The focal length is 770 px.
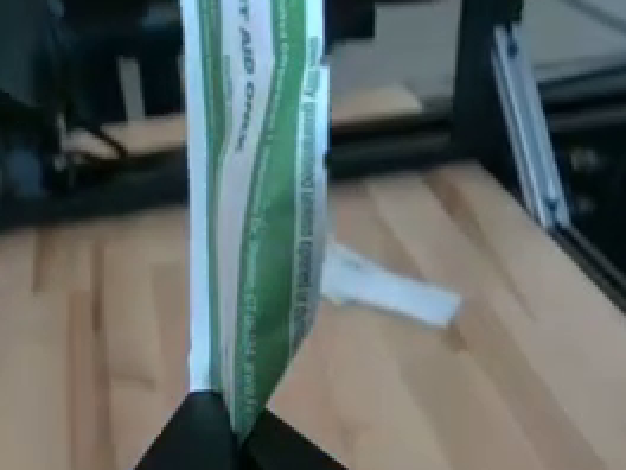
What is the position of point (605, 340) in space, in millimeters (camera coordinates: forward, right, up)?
(467, 162, -61)

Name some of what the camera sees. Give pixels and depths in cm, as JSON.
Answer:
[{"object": "strip", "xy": [254, 150], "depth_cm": 9.4}]

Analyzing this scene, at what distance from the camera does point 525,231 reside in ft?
1.87

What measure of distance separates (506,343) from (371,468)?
126 millimetres

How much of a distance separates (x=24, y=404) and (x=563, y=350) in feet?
1.01

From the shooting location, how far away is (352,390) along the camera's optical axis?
432mm

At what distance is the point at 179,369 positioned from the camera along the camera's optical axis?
1.467 feet

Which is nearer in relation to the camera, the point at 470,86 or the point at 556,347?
the point at 556,347

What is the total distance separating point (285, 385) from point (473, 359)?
10.7 cm

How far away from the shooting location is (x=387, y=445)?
39.7 cm

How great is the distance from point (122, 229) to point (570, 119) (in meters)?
0.37

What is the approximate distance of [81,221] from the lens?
0.59 meters

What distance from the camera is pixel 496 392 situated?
0.43 metres

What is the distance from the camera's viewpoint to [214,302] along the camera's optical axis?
99 mm

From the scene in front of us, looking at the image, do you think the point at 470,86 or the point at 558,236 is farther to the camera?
the point at 470,86

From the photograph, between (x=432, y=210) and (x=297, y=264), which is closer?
(x=297, y=264)

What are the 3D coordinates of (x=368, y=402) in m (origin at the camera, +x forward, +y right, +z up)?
(0.425, 0.029, -0.091)

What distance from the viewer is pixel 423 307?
49.5cm
